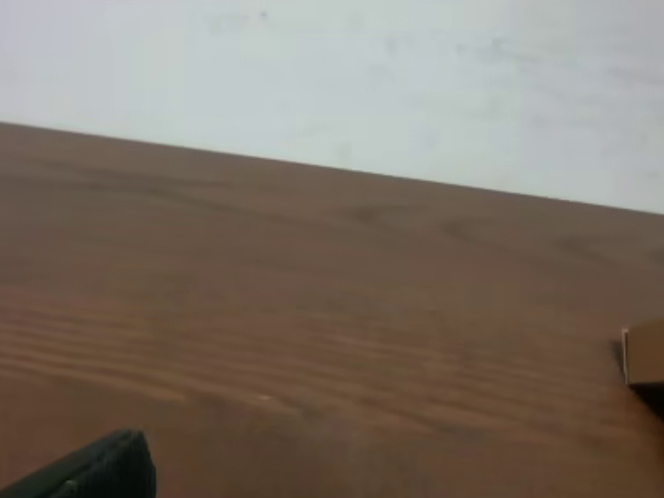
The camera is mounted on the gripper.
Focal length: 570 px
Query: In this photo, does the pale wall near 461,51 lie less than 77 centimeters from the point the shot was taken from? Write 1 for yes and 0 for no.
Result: 1
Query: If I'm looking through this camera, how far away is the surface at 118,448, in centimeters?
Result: About 9 centimeters.
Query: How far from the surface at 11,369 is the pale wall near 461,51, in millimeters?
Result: Somewhere around 450 millimeters.
